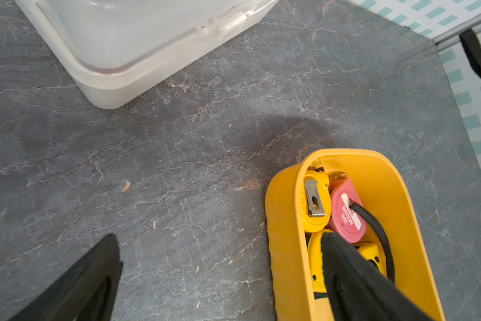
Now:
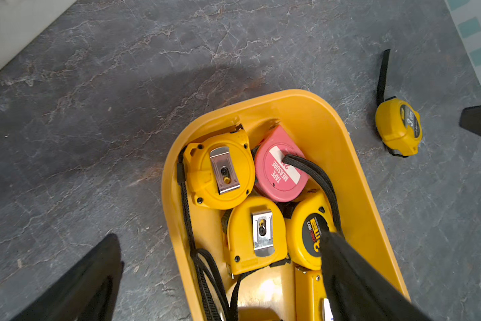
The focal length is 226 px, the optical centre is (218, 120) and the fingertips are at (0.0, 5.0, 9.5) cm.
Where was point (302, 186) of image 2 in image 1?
[362, 234]
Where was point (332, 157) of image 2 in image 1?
[390, 215]
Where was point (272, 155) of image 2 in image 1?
[342, 199]
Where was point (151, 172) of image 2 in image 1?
[250, 184]
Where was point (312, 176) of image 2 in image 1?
[373, 227]
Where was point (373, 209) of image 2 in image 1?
[426, 266]
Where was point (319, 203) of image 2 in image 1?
[374, 253]
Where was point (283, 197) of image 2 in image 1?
[348, 238]
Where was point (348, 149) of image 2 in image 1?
[409, 211]
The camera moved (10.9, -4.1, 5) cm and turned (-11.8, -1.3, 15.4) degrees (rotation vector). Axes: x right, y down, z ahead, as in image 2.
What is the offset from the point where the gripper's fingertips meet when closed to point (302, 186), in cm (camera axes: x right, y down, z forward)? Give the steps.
In image 1: (362, 234)
Lens distortion: small
Corrected for the turn = (362, 234) rotated by (11.8, 1.3, -15.4) degrees = (378, 142)
Disparity in x = 378 - 302 = 76 px
Pixels from centre = 378 - 218 = 160 px
Depth = (focal length × move right - pixels from centre × move ahead) / disparity = (226 × 10.9 - 160 × 5) / 76 = (2463.4 - 800) / 76 = 1663.4 / 76 = 21.9 cm
Right of the camera ≈ 8.2 cm
Down from the camera ≈ 6.0 cm
From the fingertips = (right, down, depth) - fingertips = (8.2, 6.0, 21.9) - (0.0, 5.0, 9.5) = (8.2, 1.0, 12.4) cm
Would closing now pinch that exact spot? no
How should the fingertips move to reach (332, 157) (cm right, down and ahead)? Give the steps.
In image 1: (390, 215)
Lens distortion: small
Corrected for the turn = (390, 215) rotated by (11.8, 1.3, -15.4) degrees = (403, 118)
Disparity in x = 403 - 332 = 71 px
Pixels from centre = 403 - 218 = 185 px
Depth = (focal length × move right - pixels from centre × move ahead) / disparity = (226 × 10.9 - 185 × 5) / 71 = (2463.4 - 925) / 71 = 1538.4 / 71 = 21.7 cm
Right of the camera ≈ 11.0 cm
Down from the camera ≈ 3.3 cm
From the fingertips = (right, down, depth) - fingertips = (11.0, 3.3, 21.7) - (0.0, 5.0, 9.5) = (11.0, -1.7, 12.2) cm
Would closing now pinch that exact spot? no
